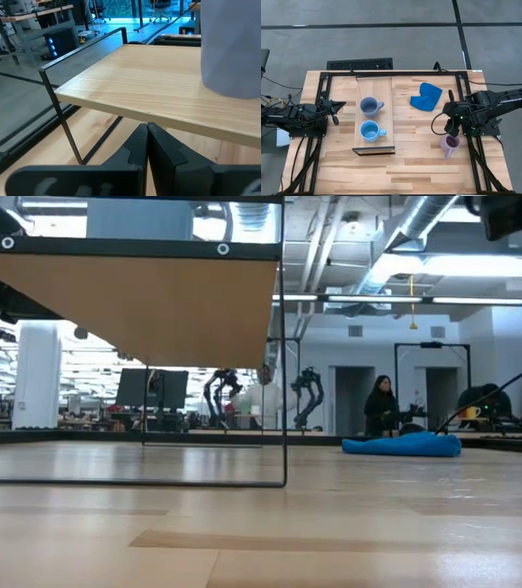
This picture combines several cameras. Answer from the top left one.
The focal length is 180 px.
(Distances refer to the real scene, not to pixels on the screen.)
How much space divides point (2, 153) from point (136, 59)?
0.952ft

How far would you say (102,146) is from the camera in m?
0.34

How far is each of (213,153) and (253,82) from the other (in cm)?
18.2

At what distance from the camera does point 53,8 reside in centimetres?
309.9

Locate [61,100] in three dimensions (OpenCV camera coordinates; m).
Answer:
(-0.086, 0.003, 0.218)

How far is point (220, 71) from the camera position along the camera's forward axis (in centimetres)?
17.0

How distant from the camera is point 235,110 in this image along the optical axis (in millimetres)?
162

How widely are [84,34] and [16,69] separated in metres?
1.45

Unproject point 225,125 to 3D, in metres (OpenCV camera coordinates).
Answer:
(0.080, 0.023, 0.147)

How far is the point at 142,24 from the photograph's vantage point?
3.75 metres

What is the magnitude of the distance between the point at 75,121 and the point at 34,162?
120 mm

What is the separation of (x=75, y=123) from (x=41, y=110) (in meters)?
1.86

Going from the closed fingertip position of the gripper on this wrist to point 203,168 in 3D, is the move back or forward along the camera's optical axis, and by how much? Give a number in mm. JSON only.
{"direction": "back", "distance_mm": 69}

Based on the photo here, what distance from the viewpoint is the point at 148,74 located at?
239 millimetres

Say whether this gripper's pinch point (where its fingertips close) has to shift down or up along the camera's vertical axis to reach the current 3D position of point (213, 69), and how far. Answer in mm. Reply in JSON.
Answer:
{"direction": "up", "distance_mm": 48}

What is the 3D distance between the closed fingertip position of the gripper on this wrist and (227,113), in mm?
93

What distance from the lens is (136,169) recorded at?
0.04m

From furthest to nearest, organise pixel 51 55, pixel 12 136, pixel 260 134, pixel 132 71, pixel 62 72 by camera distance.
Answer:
pixel 51 55, pixel 62 72, pixel 12 136, pixel 132 71, pixel 260 134

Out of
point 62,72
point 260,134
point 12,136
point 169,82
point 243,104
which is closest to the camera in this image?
point 260,134

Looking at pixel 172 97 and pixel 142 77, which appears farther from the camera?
pixel 142 77

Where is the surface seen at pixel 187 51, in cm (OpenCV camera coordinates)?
(9.6, -7.8, 29.5)

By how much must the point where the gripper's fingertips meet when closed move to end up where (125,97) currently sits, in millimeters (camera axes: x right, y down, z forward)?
(-15, -20, 89)

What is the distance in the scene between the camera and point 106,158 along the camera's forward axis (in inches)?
12.42

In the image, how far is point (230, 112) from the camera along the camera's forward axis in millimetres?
160

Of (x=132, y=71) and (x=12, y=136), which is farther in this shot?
(x=12, y=136)

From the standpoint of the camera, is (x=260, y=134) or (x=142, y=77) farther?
(x=142, y=77)

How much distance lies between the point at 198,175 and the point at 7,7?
3.85 metres
